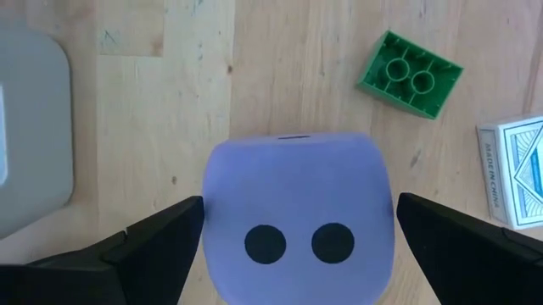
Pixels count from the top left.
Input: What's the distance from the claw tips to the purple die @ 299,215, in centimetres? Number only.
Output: 0.5
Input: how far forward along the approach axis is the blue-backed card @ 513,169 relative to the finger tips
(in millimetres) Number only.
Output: 52
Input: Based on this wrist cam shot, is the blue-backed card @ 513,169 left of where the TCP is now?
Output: no
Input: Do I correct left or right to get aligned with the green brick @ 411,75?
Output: right
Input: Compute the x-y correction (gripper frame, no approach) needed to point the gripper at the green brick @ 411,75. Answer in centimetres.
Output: right 6.9 and up 4.5
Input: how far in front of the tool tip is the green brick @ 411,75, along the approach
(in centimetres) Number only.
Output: 6.7
